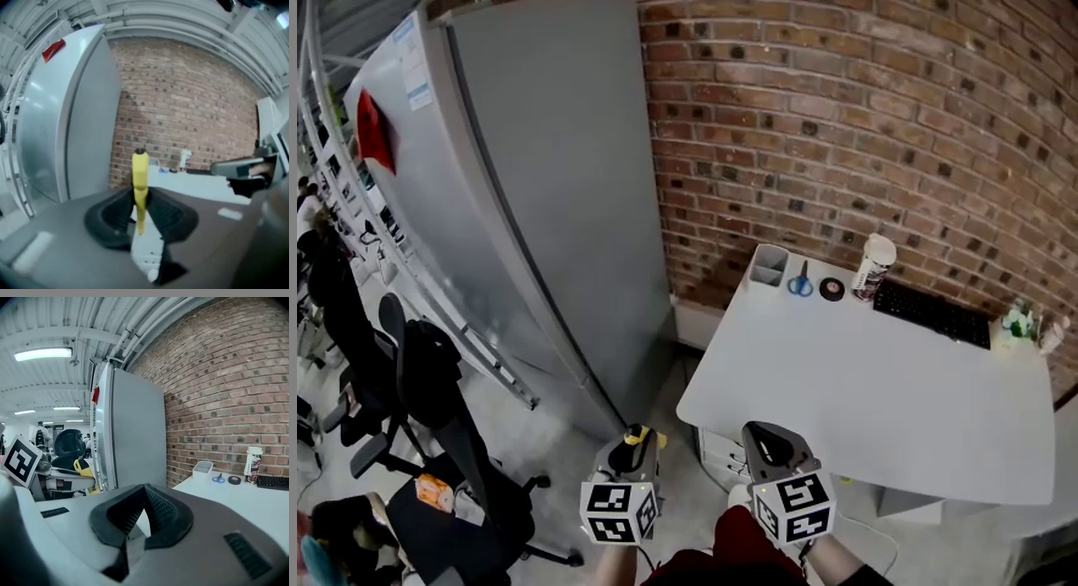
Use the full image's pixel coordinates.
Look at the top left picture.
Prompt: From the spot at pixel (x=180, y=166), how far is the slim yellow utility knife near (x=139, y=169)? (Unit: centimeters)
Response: My estimate is 66.1cm.

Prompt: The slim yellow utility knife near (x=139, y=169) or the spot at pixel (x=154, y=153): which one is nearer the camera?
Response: The slim yellow utility knife near (x=139, y=169), it seems.

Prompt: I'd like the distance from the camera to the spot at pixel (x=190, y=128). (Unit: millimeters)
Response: Maybe 770mm.

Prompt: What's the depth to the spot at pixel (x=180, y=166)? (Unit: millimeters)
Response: Roughly 648mm from the viewpoint.

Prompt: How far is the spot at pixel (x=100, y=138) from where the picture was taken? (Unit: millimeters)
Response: The spot at pixel (x=100, y=138) sits about 490mm away.

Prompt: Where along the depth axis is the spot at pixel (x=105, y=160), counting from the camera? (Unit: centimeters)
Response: It's roughly 61.1cm from the lens.

